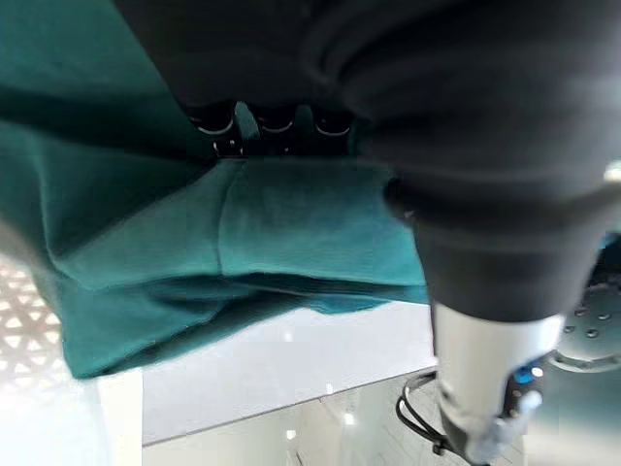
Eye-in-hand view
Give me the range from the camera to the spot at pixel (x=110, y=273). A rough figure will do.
12 centimetres
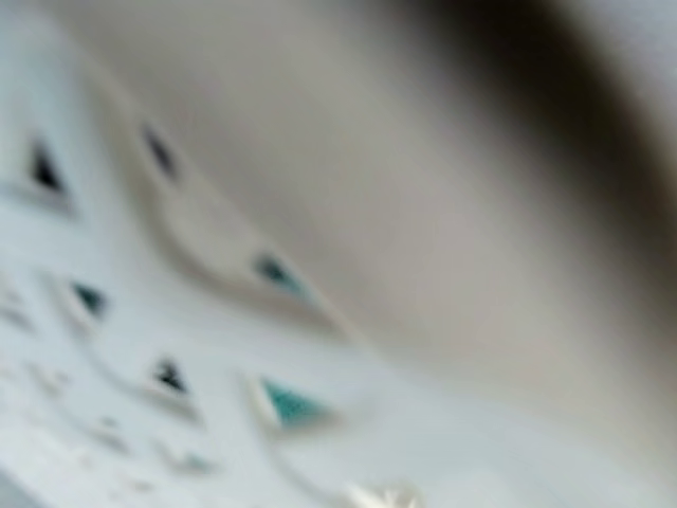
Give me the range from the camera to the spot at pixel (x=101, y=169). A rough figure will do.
7 centimetres
